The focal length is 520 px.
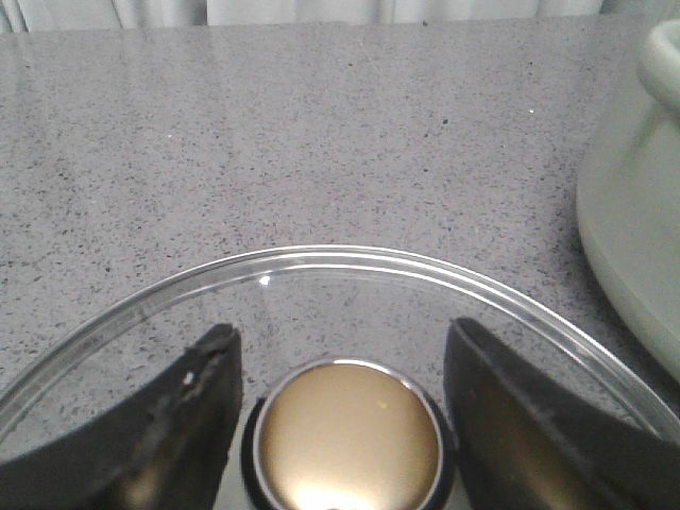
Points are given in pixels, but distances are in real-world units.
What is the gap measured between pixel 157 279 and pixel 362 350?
0.324 feet

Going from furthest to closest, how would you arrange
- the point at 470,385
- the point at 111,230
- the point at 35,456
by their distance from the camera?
the point at 111,230 > the point at 470,385 > the point at 35,456

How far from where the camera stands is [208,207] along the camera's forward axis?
0.279 m

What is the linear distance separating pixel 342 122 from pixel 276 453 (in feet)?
0.903

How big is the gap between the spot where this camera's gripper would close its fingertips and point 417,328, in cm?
10.9

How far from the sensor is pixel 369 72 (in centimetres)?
42.3

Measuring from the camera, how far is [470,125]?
1.182 feet

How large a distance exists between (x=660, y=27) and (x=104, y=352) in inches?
8.40

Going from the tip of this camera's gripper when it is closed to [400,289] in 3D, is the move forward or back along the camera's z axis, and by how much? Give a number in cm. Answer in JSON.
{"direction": "forward", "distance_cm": 12.1}

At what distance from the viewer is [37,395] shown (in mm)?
191

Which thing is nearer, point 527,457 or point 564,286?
point 527,457

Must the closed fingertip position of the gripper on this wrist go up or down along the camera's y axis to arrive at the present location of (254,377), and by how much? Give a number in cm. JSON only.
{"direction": "down", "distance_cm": 2.2}

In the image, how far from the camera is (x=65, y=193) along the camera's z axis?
284 millimetres

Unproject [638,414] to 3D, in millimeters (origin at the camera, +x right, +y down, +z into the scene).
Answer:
(106, 65, 189)

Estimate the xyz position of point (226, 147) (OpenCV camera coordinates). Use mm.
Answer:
(-71, -54, 327)

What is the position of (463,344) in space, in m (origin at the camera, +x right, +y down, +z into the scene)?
(0.023, 0.021, 0.100)

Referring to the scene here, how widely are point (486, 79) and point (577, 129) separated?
0.091 metres

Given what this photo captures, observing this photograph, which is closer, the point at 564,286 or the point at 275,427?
the point at 275,427

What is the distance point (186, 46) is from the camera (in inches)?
17.71

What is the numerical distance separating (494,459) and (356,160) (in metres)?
0.248

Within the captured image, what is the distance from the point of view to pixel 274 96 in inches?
15.18

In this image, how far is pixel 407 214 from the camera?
281 millimetres

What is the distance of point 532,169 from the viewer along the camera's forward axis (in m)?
0.320

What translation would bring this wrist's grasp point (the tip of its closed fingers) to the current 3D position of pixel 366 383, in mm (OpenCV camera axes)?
(6, 3, 9)

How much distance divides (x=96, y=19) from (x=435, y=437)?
0.490 metres

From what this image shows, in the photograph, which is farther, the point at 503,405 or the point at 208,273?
the point at 208,273

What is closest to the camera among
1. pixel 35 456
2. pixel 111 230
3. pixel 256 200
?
pixel 35 456
